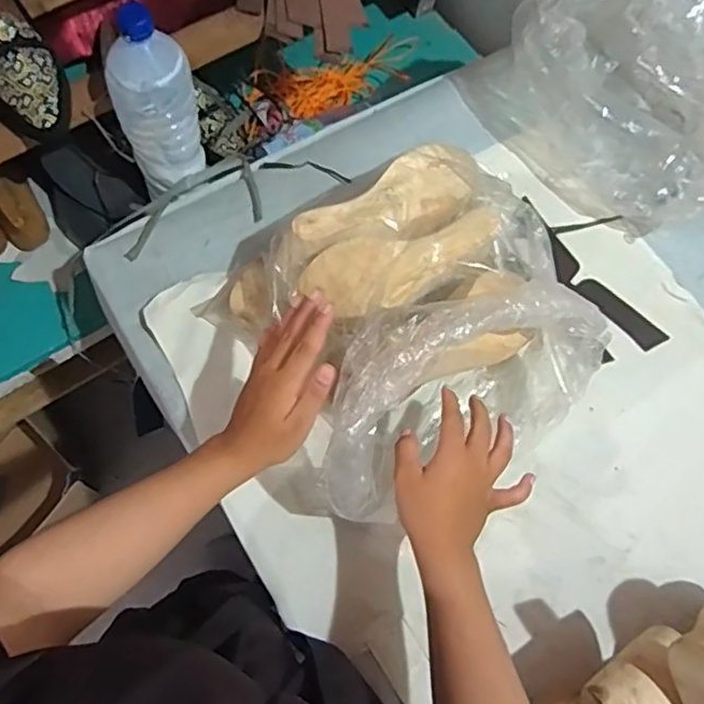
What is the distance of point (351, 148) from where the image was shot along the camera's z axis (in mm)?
768

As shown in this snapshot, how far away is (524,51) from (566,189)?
0.163m

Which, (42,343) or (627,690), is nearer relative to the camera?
(627,690)

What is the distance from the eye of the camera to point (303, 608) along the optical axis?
0.563m

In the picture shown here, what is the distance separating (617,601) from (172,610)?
1.506 feet

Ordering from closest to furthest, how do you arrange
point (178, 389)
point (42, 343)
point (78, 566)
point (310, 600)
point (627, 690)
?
point (78, 566) → point (627, 690) → point (310, 600) → point (178, 389) → point (42, 343)

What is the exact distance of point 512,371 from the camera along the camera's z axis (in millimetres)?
650

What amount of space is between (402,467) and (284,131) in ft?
1.715

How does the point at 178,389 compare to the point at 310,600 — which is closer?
the point at 310,600

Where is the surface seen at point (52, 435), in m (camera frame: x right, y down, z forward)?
(-0.604, 0.168, 1.204)

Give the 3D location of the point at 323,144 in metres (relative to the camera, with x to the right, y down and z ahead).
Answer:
(-0.036, -0.245, 0.769)

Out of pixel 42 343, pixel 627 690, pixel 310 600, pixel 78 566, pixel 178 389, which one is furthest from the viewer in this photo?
pixel 42 343

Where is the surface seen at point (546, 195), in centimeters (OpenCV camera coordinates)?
(22.2, -17.9, 76.9)

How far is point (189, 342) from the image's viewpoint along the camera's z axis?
65.0 cm

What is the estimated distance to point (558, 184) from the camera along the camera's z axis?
2.574ft

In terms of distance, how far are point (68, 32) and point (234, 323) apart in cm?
55.5

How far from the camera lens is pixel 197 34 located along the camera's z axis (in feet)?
2.380

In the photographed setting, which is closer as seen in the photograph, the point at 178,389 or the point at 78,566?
the point at 78,566

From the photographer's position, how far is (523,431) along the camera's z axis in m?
0.630

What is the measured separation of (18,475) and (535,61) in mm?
1276

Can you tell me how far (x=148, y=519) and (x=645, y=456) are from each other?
1.642 ft

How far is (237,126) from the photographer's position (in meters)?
0.903

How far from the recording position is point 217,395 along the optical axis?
2.097 ft
